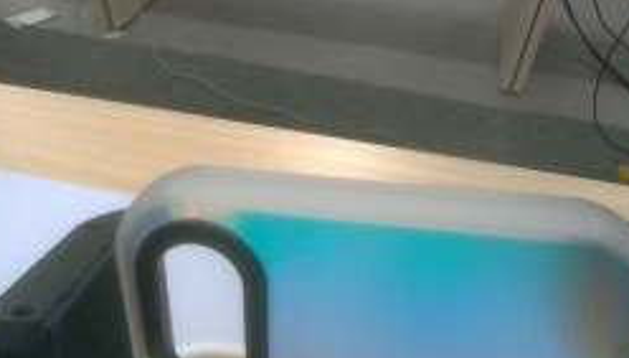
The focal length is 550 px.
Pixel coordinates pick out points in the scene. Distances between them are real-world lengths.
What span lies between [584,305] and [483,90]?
1.596 m

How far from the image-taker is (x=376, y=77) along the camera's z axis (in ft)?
5.235

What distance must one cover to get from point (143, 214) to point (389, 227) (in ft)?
0.099

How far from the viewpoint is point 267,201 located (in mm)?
66

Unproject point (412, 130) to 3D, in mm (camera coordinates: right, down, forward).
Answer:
(250, -123, 1428)

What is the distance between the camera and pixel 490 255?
66 mm

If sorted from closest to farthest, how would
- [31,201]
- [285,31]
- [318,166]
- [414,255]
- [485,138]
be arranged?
[414,255], [31,201], [318,166], [485,138], [285,31]

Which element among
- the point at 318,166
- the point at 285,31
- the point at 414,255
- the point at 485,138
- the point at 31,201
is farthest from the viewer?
the point at 285,31

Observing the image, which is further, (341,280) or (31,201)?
(31,201)

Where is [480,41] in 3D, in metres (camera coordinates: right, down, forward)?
(0.529, -0.435, 1.780)

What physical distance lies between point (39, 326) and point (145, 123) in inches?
12.15

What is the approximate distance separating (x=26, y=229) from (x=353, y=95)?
4.283 ft

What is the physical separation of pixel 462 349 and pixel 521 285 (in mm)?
12

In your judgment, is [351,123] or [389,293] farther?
[351,123]

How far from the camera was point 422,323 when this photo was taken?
0.231 ft

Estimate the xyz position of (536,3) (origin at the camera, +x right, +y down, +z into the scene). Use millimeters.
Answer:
(564, -444, 1425)

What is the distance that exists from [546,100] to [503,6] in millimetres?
546

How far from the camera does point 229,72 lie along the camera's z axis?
1560mm

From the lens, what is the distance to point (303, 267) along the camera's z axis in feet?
0.225

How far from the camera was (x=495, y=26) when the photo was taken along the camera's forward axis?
186.4 centimetres

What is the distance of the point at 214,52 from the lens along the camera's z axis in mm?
1633

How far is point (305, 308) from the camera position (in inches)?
2.79

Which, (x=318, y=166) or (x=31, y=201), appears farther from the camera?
(x=318, y=166)
